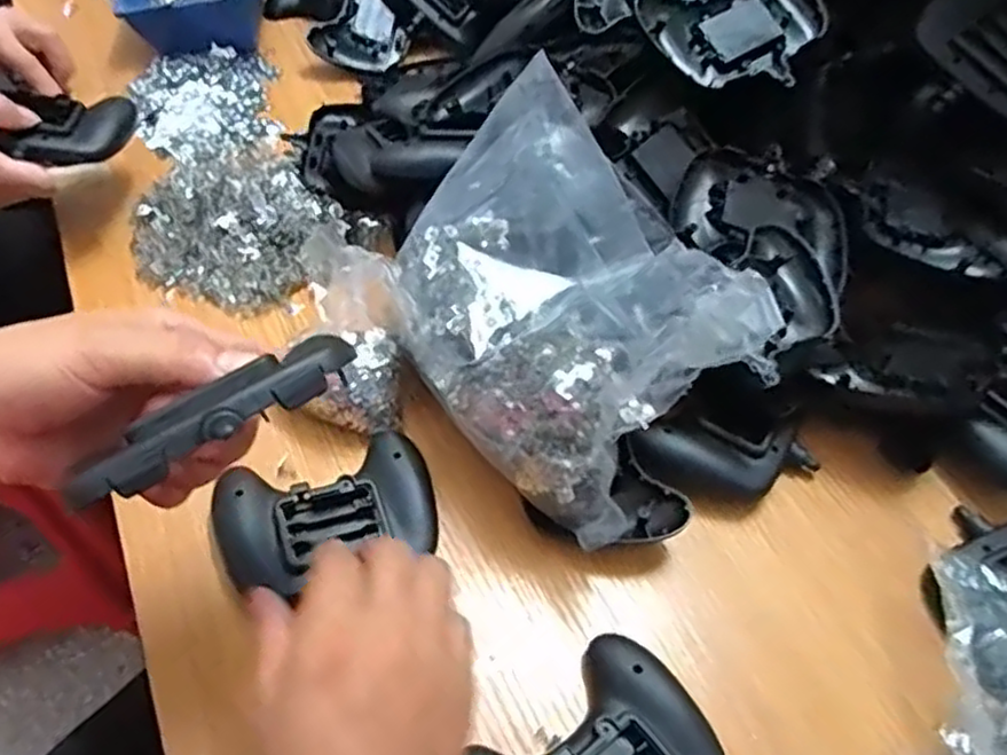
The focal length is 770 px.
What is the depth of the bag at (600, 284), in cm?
41.8
